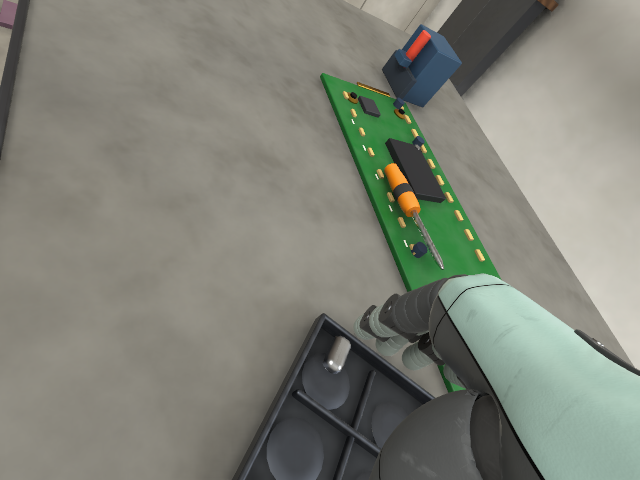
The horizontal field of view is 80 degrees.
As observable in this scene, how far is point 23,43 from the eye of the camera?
29.9cm

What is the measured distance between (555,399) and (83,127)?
326mm

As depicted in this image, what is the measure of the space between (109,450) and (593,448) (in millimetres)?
208

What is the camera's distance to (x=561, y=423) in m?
0.07

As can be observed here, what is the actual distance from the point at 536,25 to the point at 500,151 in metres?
0.50

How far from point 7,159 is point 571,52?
68.60 inches

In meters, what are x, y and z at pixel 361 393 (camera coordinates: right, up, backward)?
(0.029, -0.109, -0.272)

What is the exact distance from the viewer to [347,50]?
61.7 cm

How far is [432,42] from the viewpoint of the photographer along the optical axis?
563 mm

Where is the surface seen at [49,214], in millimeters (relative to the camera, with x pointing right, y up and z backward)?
(-168, 16, -237)

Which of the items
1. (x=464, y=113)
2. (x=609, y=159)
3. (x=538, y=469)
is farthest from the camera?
(x=609, y=159)

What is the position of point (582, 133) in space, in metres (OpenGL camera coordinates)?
(0.935, 0.379, -1.364)

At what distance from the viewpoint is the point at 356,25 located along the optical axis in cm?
70.2

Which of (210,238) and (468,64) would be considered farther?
(468,64)

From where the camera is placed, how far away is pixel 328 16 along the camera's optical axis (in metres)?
0.66

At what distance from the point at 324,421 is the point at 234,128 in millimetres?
271

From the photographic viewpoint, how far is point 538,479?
6.6 cm

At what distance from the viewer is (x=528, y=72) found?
1.54 metres

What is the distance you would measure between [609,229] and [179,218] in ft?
4.80

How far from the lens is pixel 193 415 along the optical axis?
0.22m

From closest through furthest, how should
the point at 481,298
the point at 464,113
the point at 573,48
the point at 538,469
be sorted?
the point at 538,469 < the point at 481,298 < the point at 464,113 < the point at 573,48

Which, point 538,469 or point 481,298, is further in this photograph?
point 481,298
